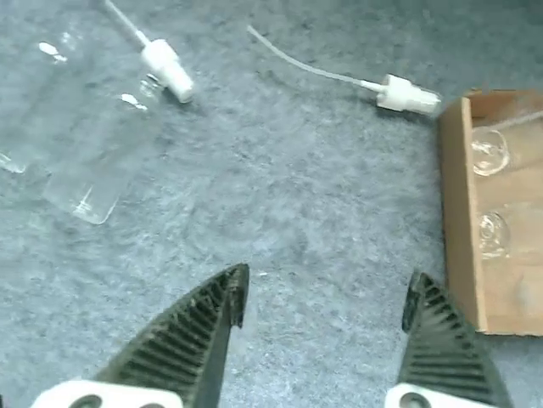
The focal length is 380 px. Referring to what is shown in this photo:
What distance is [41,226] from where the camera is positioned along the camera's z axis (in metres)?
0.272

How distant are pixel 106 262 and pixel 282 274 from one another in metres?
0.125

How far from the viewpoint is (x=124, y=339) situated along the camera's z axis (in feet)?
0.884

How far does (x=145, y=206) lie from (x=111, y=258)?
4.4 centimetres

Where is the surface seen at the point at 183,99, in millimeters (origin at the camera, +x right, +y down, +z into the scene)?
(-71, -76, 278)

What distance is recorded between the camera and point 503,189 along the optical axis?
0.949ft

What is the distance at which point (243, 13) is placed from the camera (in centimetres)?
29.4

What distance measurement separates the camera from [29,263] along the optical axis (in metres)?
0.269

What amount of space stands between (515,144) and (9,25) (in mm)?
390

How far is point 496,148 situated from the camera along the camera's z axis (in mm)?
289

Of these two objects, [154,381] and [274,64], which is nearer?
[154,381]

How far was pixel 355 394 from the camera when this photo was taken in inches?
10.79

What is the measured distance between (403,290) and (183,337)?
0.221 metres

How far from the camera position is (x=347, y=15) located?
0.299m

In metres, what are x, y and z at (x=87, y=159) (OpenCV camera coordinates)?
(-0.140, -0.033, 0.278)

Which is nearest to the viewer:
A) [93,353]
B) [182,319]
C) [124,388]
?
[124,388]

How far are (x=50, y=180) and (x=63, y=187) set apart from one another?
0.034ft

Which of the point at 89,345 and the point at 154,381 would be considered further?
the point at 89,345

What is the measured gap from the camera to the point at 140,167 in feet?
0.916

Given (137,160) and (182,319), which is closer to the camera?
(182,319)

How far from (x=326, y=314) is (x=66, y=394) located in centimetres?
22.5

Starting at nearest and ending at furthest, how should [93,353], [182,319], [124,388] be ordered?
[124,388] < [182,319] < [93,353]

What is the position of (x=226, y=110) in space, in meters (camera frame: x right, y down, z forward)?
(-0.041, -0.070, 0.287)
